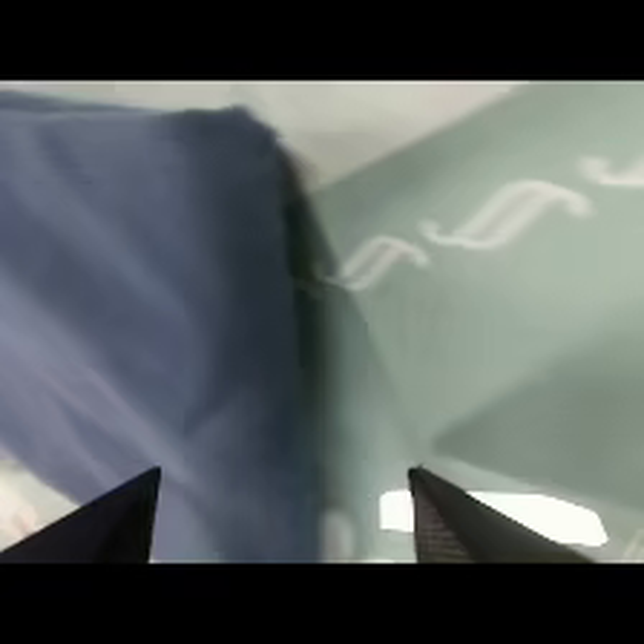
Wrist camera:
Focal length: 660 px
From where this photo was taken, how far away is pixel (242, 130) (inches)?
6.4
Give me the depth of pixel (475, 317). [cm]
14.5
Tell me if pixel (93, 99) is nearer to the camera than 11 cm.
No
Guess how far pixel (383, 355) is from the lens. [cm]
16.9
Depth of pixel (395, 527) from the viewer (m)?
0.198
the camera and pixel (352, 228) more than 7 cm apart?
Yes
